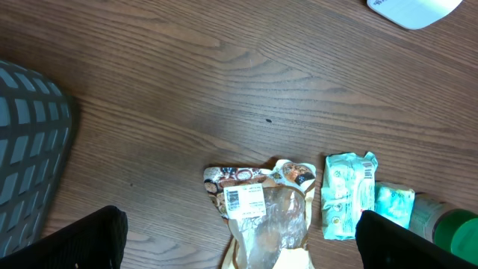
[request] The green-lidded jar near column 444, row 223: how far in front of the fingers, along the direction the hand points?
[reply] ~6.0 in
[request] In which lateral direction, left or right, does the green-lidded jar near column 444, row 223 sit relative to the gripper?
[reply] right
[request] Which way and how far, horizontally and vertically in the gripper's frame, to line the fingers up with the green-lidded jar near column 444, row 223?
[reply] right: 10.1 in; down: 6.3 in
